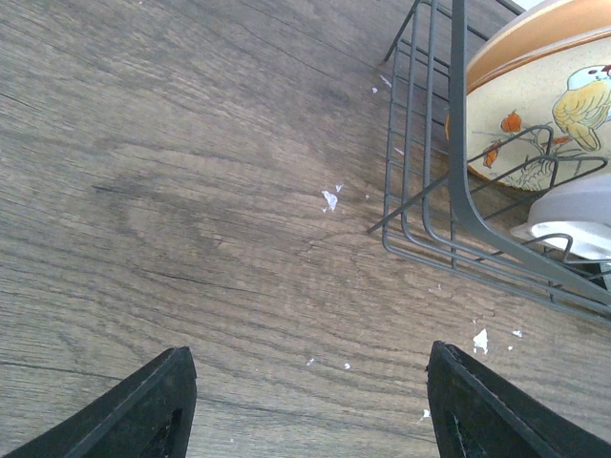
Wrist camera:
Question: Is the fingertip distance to the dish rack seen at <446, 219> shorter than 14 centimeters? (Y/N)
Answer: N

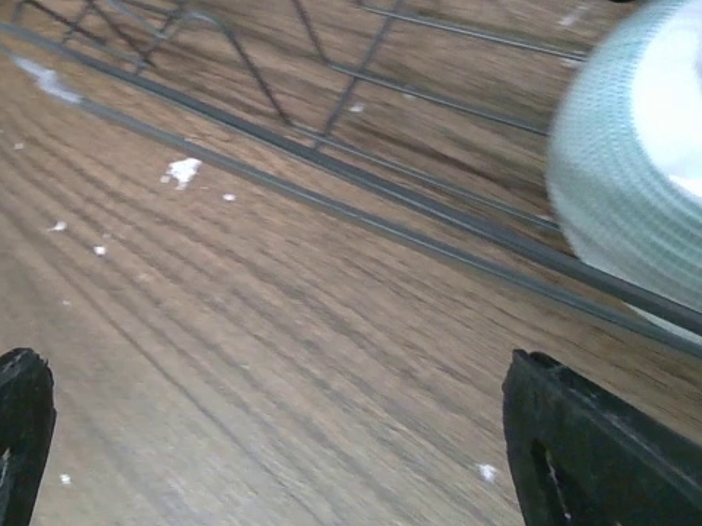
Question: Is the fingertip distance to the dish rack seen at <404, 88> shorter than 40 centimeters? (Y/N)
Answer: Y

